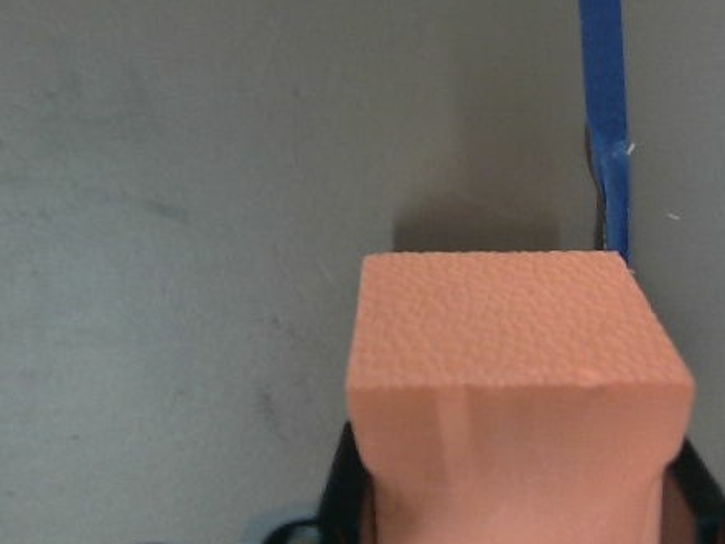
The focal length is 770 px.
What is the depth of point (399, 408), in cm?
13.6
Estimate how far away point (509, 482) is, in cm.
14.1
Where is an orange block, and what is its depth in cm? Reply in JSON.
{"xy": [519, 388], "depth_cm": 13.8}
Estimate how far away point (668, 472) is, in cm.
14.4
